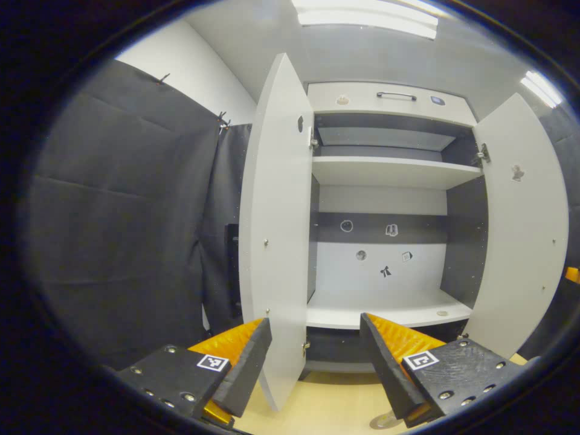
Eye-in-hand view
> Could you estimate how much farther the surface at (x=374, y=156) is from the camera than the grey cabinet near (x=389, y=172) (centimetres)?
16.7 cm
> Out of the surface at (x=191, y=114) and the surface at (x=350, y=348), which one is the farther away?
the surface at (x=191, y=114)
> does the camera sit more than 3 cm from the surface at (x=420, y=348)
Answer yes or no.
yes
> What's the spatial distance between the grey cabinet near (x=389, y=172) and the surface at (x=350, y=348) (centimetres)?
67.9 cm
